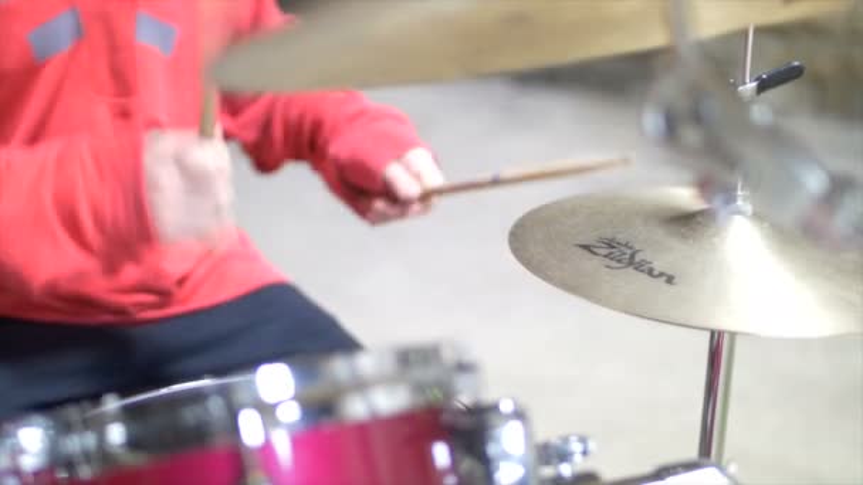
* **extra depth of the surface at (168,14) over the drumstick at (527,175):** 0.31 m
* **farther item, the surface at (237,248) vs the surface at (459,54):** the surface at (237,248)
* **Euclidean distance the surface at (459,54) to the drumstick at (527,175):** 0.35 m
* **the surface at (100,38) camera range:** 2.16 m
